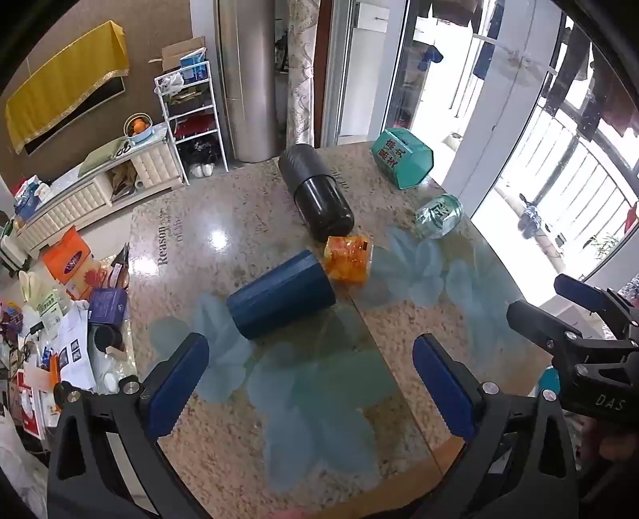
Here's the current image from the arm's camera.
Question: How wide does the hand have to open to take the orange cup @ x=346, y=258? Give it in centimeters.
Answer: 6.0 cm wide.

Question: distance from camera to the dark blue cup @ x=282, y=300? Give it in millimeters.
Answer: Roughly 265 mm from the viewpoint.

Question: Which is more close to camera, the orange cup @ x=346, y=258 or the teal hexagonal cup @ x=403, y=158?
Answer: The orange cup is in front.

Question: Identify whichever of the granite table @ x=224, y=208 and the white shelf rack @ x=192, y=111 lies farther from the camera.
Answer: The white shelf rack, by depth.

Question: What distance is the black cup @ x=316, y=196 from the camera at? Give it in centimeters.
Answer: 34.6 cm.

